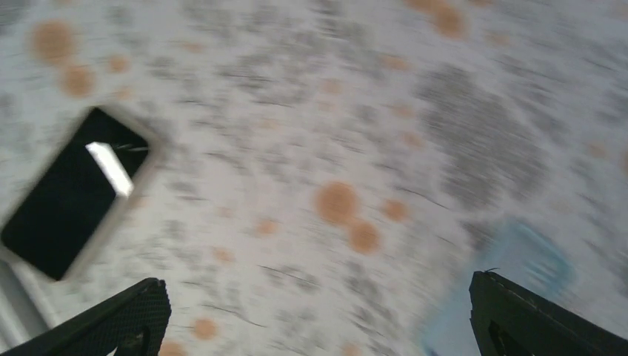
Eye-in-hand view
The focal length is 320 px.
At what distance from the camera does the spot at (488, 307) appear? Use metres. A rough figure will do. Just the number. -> 0.09
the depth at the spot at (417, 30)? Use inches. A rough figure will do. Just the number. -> 12
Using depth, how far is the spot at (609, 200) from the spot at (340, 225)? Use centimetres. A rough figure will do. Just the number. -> 26
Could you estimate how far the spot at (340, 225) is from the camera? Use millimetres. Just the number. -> 292
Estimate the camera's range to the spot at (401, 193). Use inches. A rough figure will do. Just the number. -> 12
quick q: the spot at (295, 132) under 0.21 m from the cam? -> No
